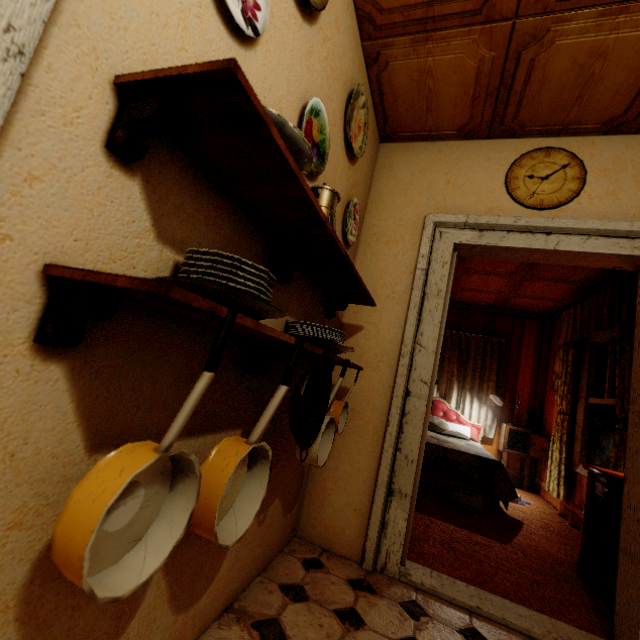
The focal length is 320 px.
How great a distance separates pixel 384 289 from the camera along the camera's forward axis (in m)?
2.29

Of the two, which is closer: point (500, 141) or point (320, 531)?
point (320, 531)

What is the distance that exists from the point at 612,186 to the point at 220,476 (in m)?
2.65

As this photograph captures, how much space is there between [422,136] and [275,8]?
65.3 inches

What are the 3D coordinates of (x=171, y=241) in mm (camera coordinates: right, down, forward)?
(-378, -199, 823)

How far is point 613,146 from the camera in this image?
2026 mm

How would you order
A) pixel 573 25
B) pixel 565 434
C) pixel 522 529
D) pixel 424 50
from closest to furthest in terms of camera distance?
pixel 573 25 → pixel 424 50 → pixel 522 529 → pixel 565 434

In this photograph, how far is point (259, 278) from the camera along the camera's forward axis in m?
0.78

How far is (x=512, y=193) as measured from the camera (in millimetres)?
2151

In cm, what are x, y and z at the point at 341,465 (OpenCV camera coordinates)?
(14, 96, 212)

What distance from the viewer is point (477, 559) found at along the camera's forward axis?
7.72ft

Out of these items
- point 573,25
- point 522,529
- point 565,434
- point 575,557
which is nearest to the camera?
point 573,25

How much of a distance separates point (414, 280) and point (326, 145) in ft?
3.46

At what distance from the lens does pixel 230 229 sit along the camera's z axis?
1.03 m

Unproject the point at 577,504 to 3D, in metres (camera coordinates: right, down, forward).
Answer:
(2.97, 2.12, 3.70)

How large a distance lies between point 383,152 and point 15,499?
275cm

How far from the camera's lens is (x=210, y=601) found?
1266 mm

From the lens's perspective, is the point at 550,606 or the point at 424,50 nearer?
the point at 424,50

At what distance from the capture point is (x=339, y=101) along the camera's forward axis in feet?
5.52

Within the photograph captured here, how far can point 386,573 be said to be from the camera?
6.25 feet

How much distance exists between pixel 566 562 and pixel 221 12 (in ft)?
13.3

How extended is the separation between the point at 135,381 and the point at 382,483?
1.68 m

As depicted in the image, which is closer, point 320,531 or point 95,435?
point 95,435
